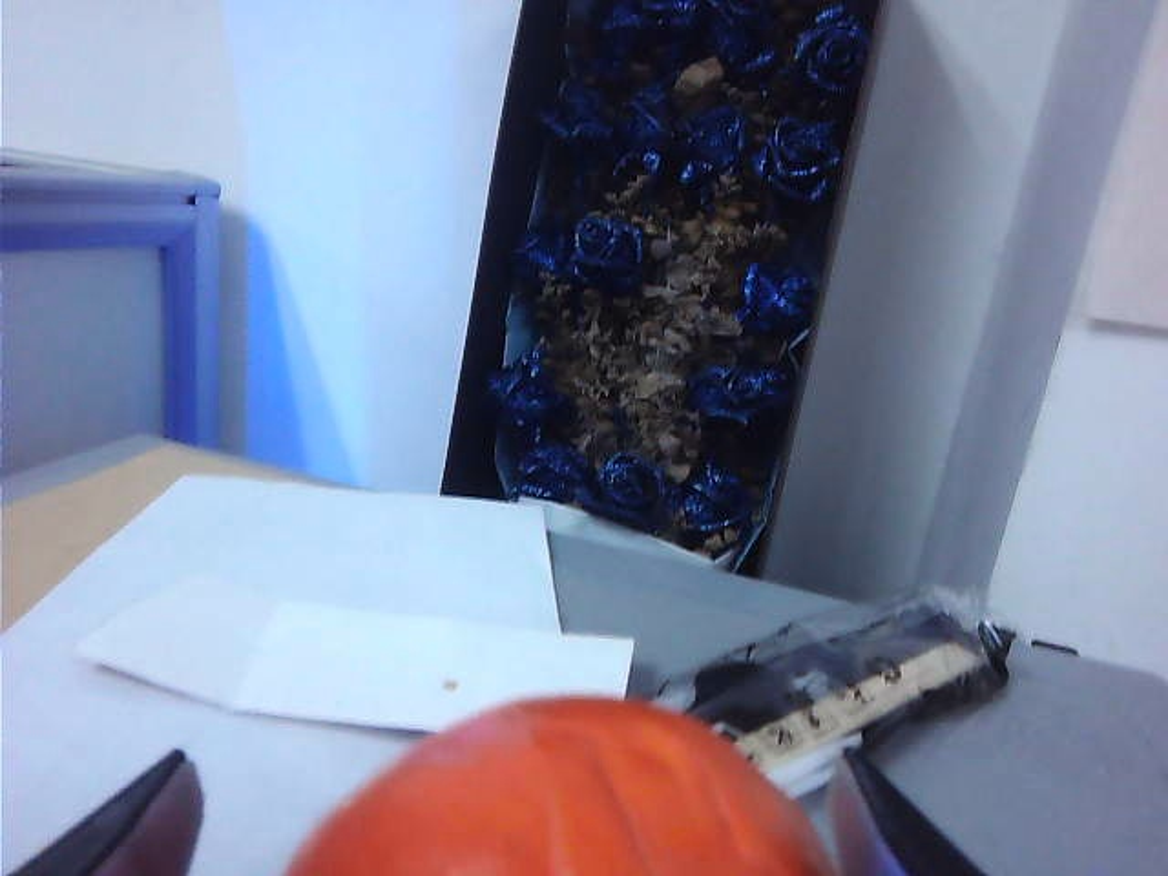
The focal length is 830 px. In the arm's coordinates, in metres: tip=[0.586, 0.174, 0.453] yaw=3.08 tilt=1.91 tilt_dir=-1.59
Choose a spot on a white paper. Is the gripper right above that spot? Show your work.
White paper: pixel (314, 661)
Going straight down, the gripper lands at: (516, 765)
Error right in the picture ≈ -0.063 m
Error up in the picture ≈ 0.122 m
Picture right, in the arm's axes = (cos(yaw), sin(yaw)) = (cos(3.08), sin(3.08)) = (-0.998, 0.062)
Picture up, in the arm's axes = (-sin(yaw), cos(yaw)) = (-0.062, -0.998)
Move = error right × picture right + error up × picture up = -0.063 × (-0.998, 0.062) + 0.122 × (-0.062, -0.998) = (0.055, -0.126) m
Target = tip + move = (0.586, 0.174) + (0.055, -0.126) = (0.641, 0.048) m
Length of the move = √(0.055² + (-0.126)²) = 0.137 m
Lined up (within 0.02 m)? 0.137 ≥ 0.02, so no
